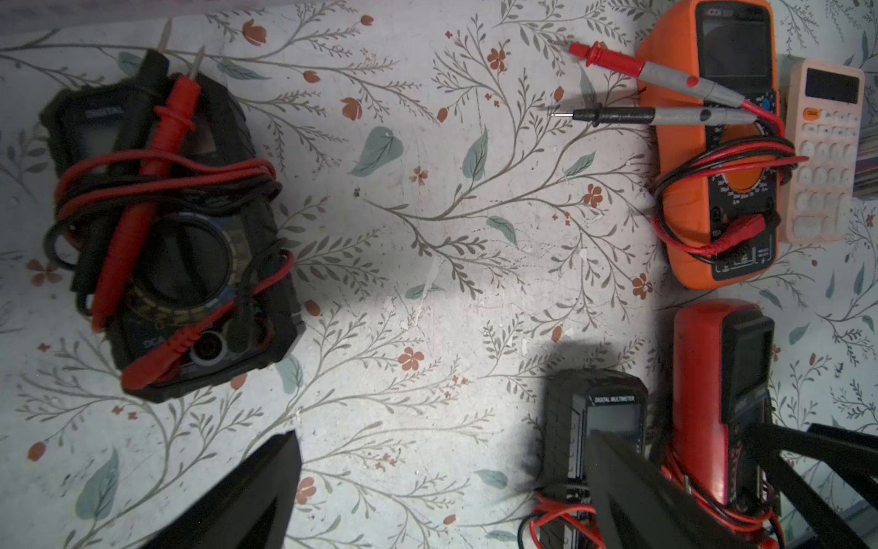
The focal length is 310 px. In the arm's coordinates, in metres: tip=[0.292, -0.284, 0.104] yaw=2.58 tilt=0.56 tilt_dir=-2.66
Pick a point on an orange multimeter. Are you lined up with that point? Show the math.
Orange multimeter: pixel (711, 40)
Where the gripper would land: (393, 367)
Error right in the picture ≈ 0.189 m
Error up in the picture ≈ 0.185 m
Picture right, in the arm's axes = (cos(yaw), sin(yaw)) = (cos(2.58), sin(2.58)) = (-0.846, 0.533)
Picture up, in the arm's axes = (-sin(yaw), cos(yaw)) = (-0.533, -0.846)
Move = error right × picture right + error up × picture up = 0.189 × (-0.846, 0.533) + 0.185 × (-0.533, -0.846) = (-0.258, -0.056) m
New position = tip + move = (0.292, -0.284) + (-0.258, -0.056) = (0.034, -0.340) m
Length of the move = √((-0.258)² + (-0.056)²) = 0.264 m
Lined up (within 0.02 m)? 0.264 ≥ 0.02, so no
